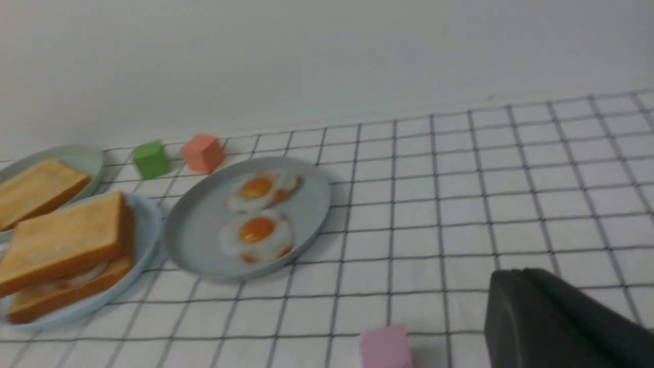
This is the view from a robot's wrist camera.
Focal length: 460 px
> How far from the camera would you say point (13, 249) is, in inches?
~19.1 inches
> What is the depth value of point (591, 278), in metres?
~0.391 metres
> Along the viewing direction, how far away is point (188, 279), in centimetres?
~46.9 centimetres
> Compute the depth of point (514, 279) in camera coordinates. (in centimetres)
~10.2 centimetres
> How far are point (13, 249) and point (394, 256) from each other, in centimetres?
~39.6 centimetres
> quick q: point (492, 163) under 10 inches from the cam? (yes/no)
no
